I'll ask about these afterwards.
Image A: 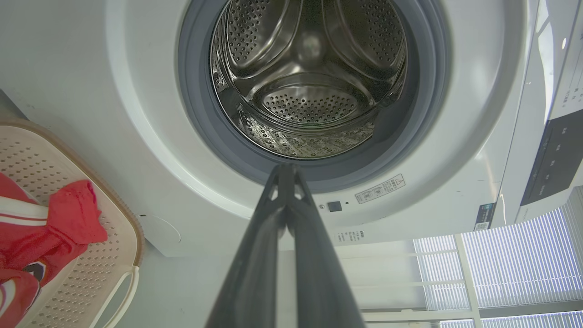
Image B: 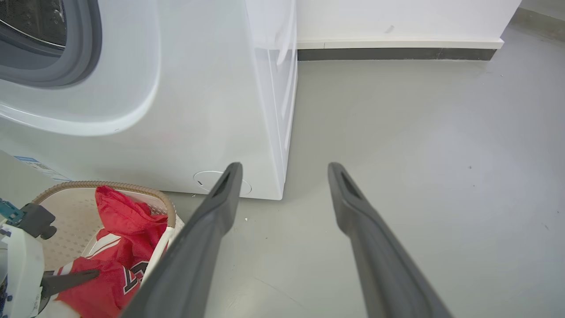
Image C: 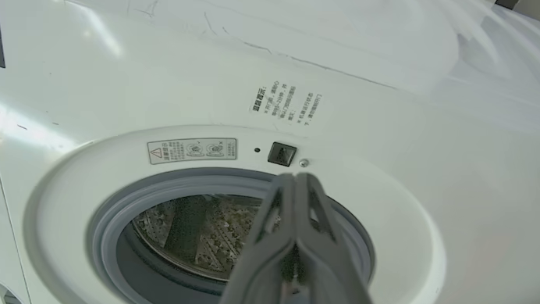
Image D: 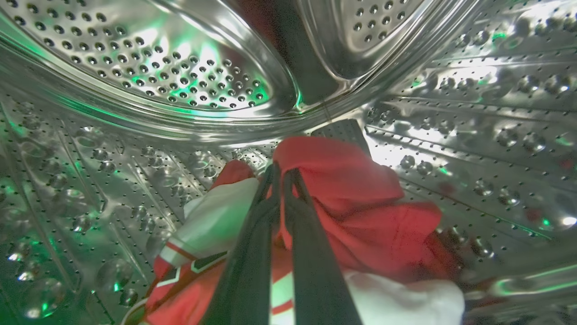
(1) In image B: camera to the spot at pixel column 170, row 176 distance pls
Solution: Approx. 42.9cm
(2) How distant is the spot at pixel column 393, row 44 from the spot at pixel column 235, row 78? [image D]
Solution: Approx. 21.8cm
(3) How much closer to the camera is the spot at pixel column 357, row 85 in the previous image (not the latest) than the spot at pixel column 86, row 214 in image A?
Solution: 5.8cm
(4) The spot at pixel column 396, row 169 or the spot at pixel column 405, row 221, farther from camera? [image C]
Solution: The spot at pixel column 405, row 221
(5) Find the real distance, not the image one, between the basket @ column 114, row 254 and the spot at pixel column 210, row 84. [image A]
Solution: Approx. 34.6cm
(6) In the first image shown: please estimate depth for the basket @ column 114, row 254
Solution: Approx. 38.4cm
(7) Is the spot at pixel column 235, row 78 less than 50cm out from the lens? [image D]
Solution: Yes
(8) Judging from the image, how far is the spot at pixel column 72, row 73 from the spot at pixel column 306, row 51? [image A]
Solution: Approx. 52.0cm
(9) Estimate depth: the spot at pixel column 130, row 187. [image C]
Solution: Approx. 38.7cm
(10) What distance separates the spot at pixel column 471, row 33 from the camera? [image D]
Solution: Approx. 24.2cm
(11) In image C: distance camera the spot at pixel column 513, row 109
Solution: Approx. 31.7cm
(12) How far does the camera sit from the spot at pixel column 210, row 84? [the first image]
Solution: Approx. 37.4cm
